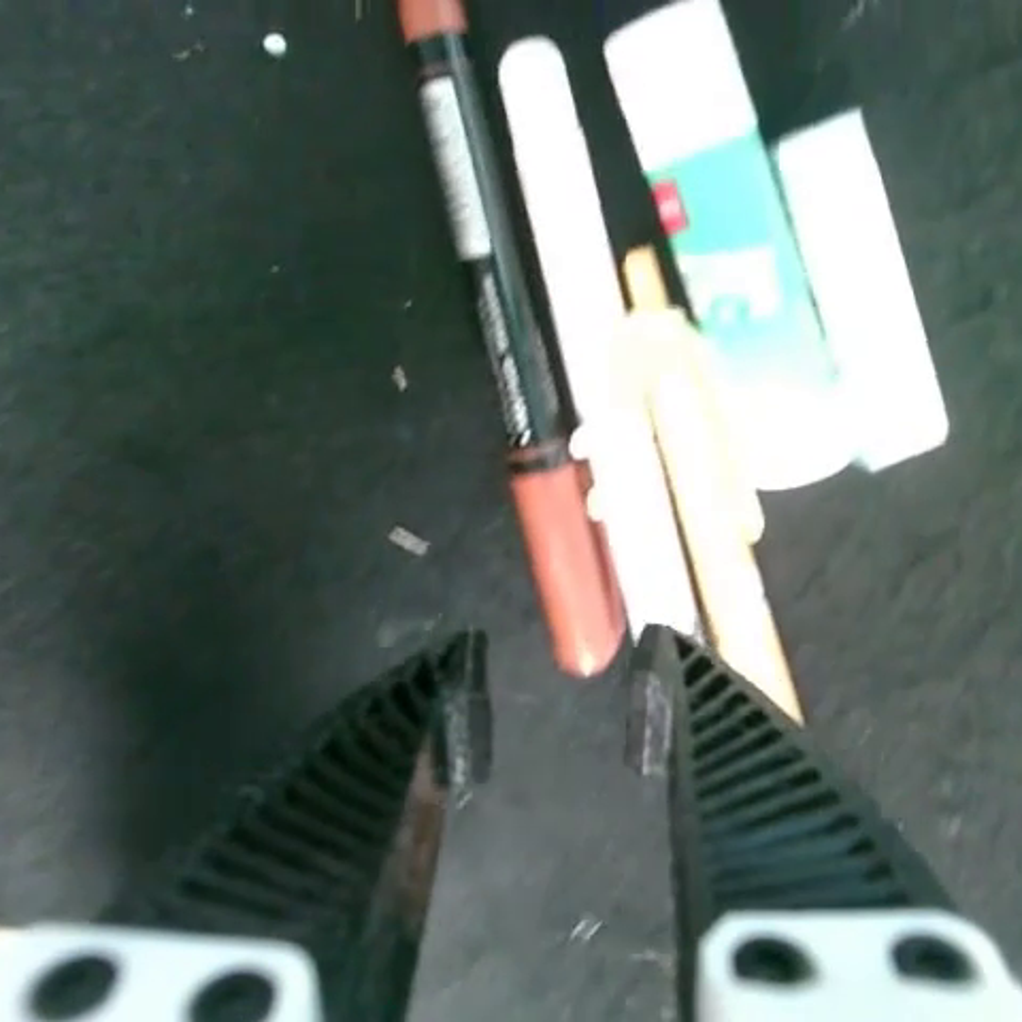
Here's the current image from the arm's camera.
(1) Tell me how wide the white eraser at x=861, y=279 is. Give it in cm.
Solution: I'd put it at 1.8 cm.
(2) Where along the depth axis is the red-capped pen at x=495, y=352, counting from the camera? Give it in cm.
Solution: It's roughly 17.4 cm from the lens.
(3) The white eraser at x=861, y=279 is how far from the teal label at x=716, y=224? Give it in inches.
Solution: I'd say 1.2 in.
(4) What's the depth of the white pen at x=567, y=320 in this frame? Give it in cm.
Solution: It's 17.3 cm away.
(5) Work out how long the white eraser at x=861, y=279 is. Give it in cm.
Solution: around 6.4 cm
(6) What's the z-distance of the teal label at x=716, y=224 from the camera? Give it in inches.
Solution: It's 6.7 in away.
